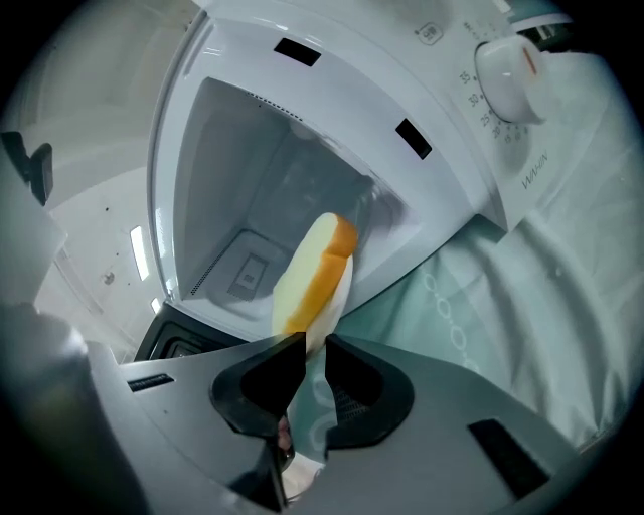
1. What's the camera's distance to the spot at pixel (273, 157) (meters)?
0.27 meters
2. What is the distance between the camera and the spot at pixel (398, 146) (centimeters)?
7 centimeters
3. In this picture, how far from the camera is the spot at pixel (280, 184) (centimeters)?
31 centimeters
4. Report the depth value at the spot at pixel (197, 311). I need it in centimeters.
19 centimeters
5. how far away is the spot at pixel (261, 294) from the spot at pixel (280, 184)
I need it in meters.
0.24 meters
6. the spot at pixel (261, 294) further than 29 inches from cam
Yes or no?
No
